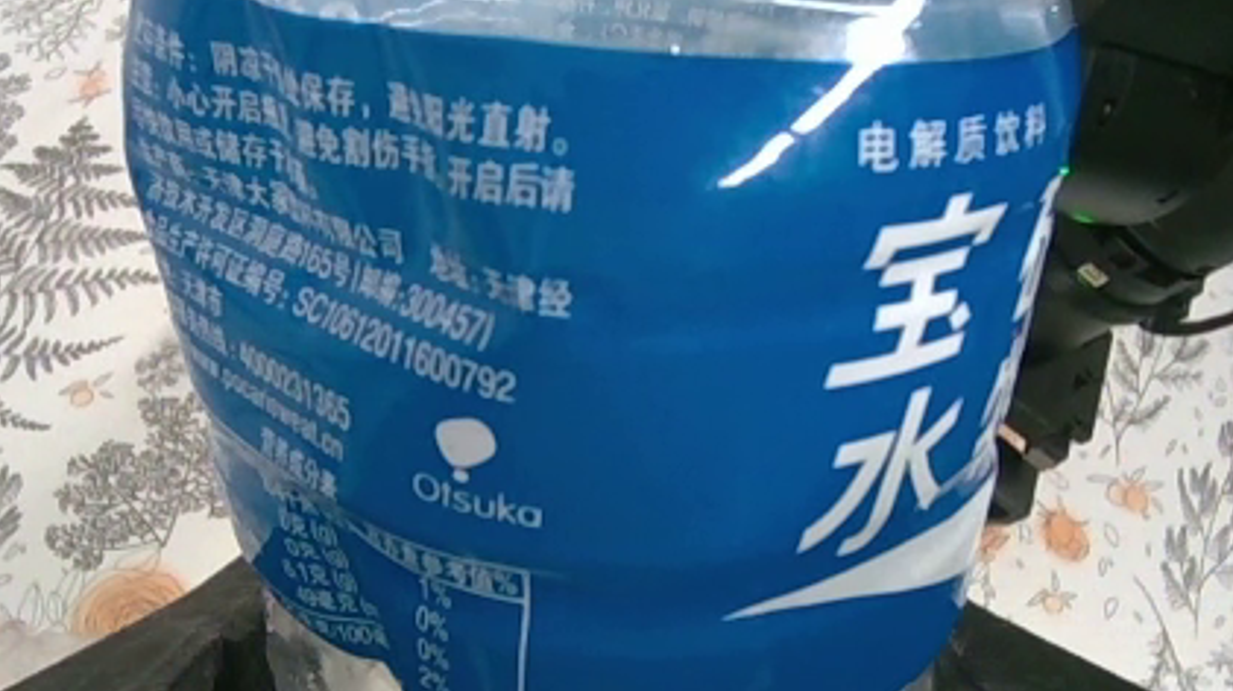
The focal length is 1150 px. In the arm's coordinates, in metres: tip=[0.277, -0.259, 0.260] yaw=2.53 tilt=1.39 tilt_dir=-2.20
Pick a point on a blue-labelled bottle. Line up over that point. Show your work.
Blue-labelled bottle: pixel (590, 270)
Spot straight below the gripper: (587, 533)
Offset right in the image ≈ -0.010 m
Offset up in the image ≈ -0.024 m (measured parallel to the ground, though from here the point appears above the landing spot)
Image right, in the arm's axes = (cos(yaw), sin(yaw)) = (cos(2.53), sin(2.53)) = (-0.819, 0.574)
Image up, in the arm's axes = (-sin(yaw), cos(yaw)) = (-0.574, -0.819)
Move = offset right · image right + offset up · image up = -0.010 · (-0.819, 0.574) + (-0.024) · (-0.574, -0.819) = (0.022, 0.014) m
Target = tip + move = (0.277, -0.259) + (0.022, 0.014) = (0.299, -0.245) m
Length of the move = √(0.022² + 0.014²) = 0.026 m
Already lined up (within 0.02 m)? 0.026 ≥ 0.02, so no
